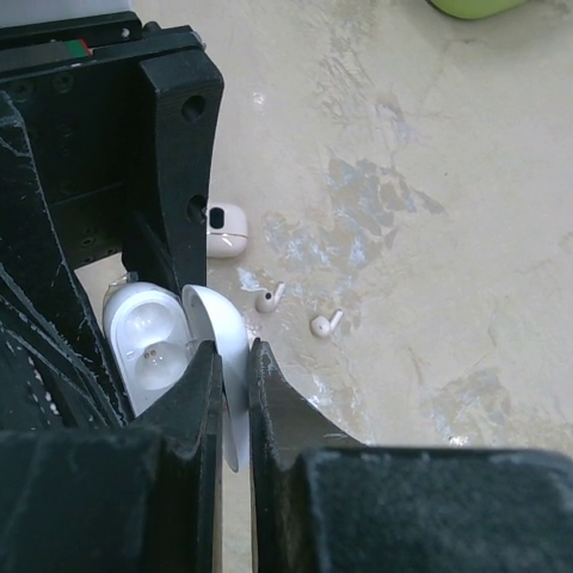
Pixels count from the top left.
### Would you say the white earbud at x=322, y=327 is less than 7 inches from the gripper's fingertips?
no

